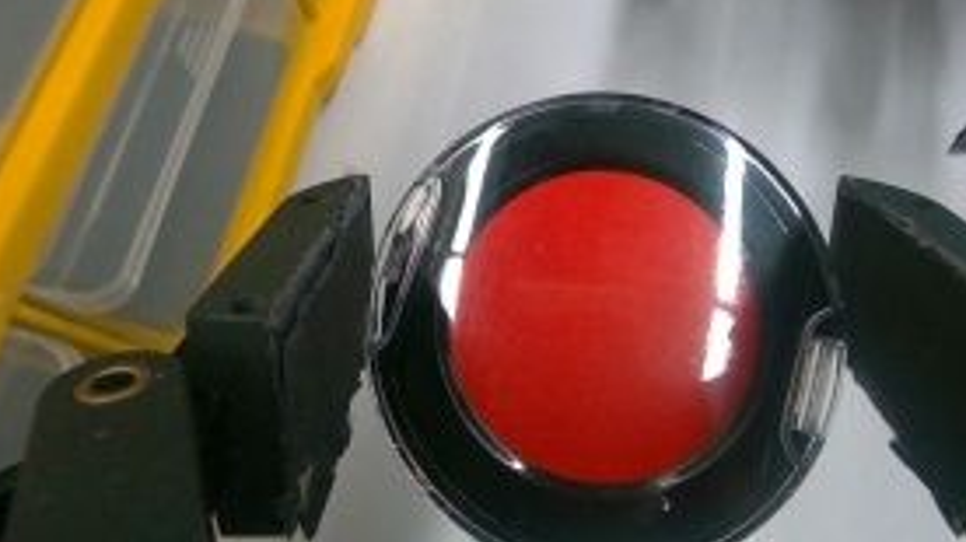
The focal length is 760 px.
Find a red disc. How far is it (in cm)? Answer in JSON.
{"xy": [603, 312], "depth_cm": 8.4}
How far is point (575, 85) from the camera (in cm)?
27.8
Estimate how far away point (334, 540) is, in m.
0.217
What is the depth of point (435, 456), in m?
0.084
